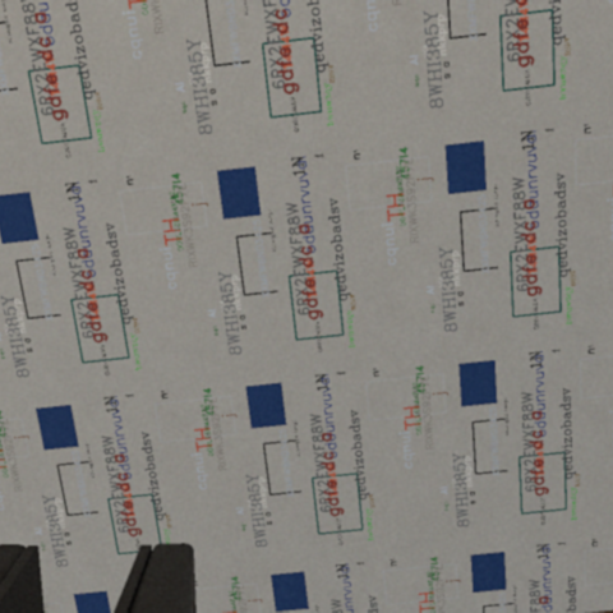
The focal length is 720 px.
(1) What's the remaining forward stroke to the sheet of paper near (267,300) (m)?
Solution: 0.116 m.
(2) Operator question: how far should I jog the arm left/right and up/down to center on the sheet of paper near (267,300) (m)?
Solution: Right by 0.015 m / up by 0.013 m.
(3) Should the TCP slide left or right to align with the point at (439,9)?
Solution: Right.
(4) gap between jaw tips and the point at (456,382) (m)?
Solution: 0.135 m.
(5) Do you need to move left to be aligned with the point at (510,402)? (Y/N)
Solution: N.
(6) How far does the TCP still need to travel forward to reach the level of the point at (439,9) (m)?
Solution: 0.114 m.
